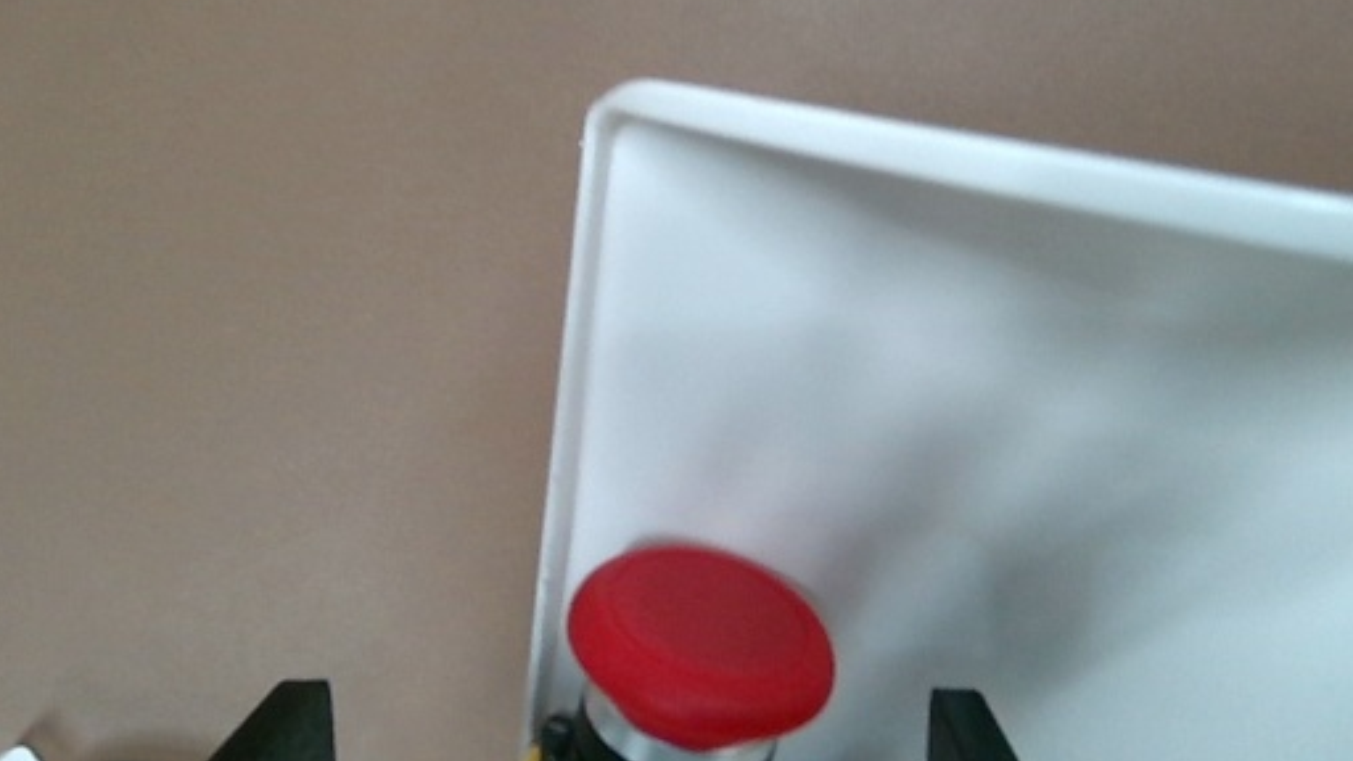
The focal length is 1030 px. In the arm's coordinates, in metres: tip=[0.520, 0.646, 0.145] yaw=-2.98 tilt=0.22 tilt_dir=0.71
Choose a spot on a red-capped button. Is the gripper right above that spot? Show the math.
Red-capped button: pixel (696, 640)
Going straight down, the gripper lands at: (639, 714)
Error right in the picture ≈ 0.010 m
Error up in the picture ≈ 0.017 m
Picture right, in the arm's axes = (cos(yaw), sin(yaw)) = (cos(-2.98), sin(-2.98)) = (-0.987, -0.161)
Picture up, in the arm's axes = (-sin(yaw), cos(yaw)) = (0.161, -0.987)
Move = error right × picture right + error up × picture up = 0.010 × (-0.987, -0.161) + 0.017 × (0.161, -0.987) = (-0.007, -0.018) m
Target = tip + move = (0.520, 0.646) + (-0.007, -0.018) = (0.513, 0.628) m
Distance to move = √((-0.007)² + (-0.018)²) = 0.019 m
Lined up (within 0.02 m)? 0.019 < 0.02, so yes
